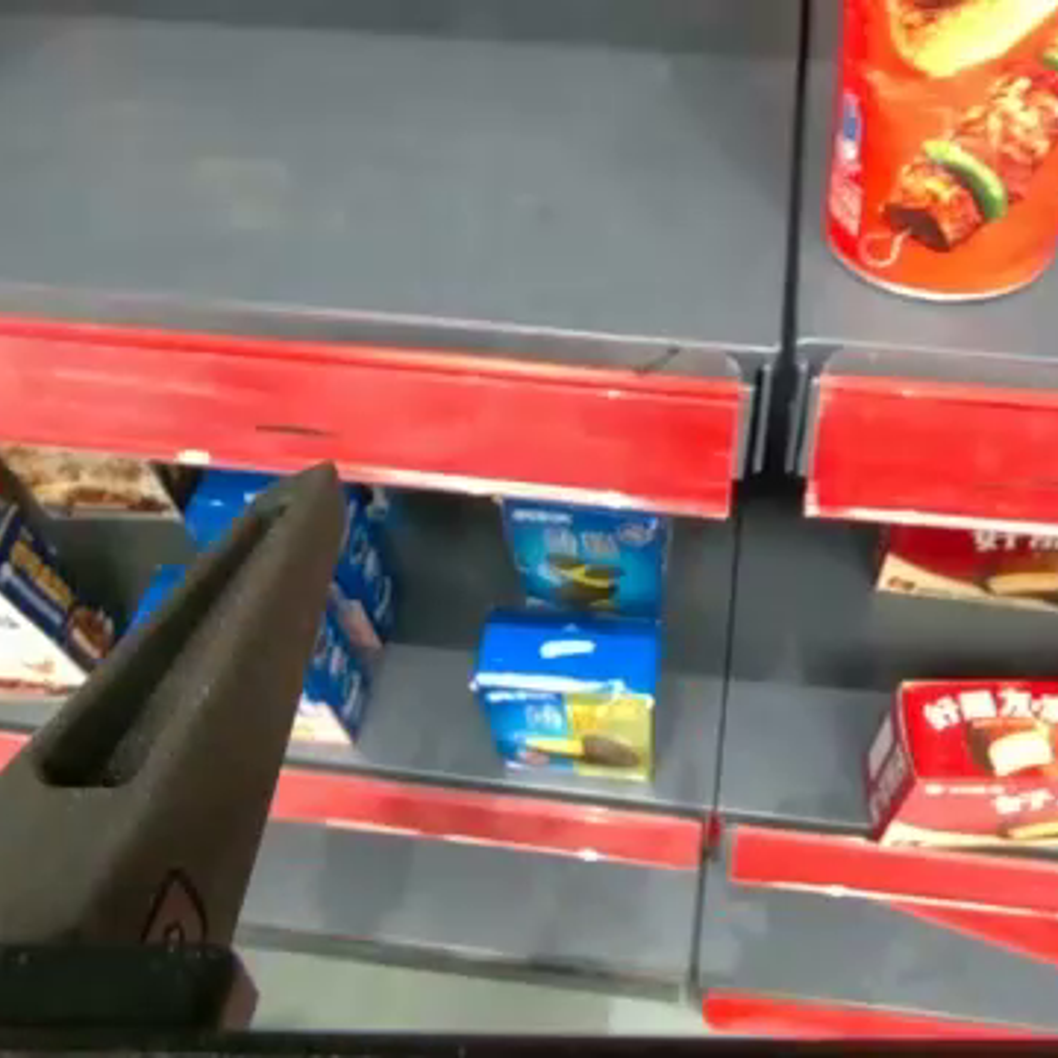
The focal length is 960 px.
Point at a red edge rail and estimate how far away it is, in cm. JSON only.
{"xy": [436, 421], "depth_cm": 26.7}
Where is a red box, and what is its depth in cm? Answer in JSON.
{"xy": [1012, 759], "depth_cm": 48.5}
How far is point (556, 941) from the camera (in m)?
0.841
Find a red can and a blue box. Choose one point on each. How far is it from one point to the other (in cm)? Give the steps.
Red can: pixel (985, 83), depth ≈ 21.4 cm
Blue box: pixel (568, 674), depth ≈ 49.4 cm
Offset in the image plane ≈ 21.1 cm
Depth offset = 49.4 − 21.4 = 28.0 cm
Total distance = √(offset in the image plane² + depth offset²) = √(21.1² + 28.0²) = 35.1 cm
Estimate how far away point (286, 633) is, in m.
0.103
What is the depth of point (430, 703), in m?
0.601
